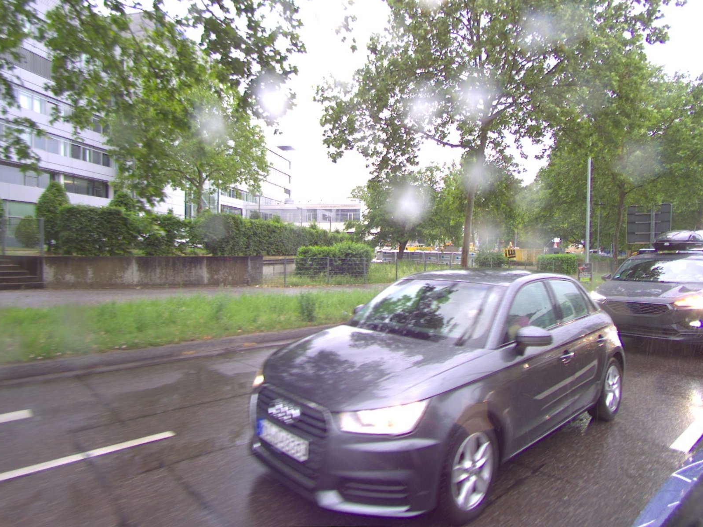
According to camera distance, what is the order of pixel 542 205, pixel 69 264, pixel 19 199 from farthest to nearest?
pixel 19 199, pixel 542 205, pixel 69 264

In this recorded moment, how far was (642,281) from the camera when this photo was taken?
7777 mm

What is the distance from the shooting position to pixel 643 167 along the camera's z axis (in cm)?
2456

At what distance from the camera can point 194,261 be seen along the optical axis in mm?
17982

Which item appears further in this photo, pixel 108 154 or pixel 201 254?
pixel 201 254

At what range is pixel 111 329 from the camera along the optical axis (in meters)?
7.52

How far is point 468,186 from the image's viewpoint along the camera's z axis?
18972 millimetres

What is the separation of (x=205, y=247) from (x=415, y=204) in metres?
21.1

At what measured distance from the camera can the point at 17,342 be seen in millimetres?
6379

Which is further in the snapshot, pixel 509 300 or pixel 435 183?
pixel 435 183

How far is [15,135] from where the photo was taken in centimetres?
963

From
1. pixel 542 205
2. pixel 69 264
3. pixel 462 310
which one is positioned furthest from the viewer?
pixel 542 205

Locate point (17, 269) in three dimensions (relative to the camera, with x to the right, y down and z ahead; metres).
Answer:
(-11.46, 0.21, 14.56)

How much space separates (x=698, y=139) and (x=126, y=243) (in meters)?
27.3

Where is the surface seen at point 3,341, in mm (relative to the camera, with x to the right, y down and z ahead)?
(-5268, 1139, 6430)

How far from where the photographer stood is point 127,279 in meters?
16.3

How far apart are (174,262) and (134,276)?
5.29 ft

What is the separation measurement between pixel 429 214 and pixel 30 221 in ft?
89.7

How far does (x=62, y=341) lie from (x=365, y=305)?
5.04 m

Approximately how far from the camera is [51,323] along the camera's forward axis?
27.1ft

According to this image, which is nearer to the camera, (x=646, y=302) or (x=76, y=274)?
(x=646, y=302)

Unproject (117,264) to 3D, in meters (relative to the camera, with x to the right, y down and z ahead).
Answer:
(-8.74, 0.04, 16.01)

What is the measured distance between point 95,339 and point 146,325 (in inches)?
56.8
